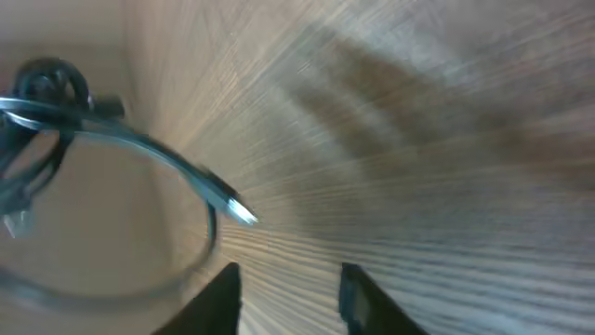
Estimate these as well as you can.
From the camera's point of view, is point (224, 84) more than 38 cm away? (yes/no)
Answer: no
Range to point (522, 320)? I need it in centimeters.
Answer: 10.6 cm
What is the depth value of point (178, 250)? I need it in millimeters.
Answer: 673 mm
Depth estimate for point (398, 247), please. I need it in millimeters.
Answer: 147 mm
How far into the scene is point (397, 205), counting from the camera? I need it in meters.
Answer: 0.143 m
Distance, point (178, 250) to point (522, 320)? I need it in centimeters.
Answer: 67.5 cm
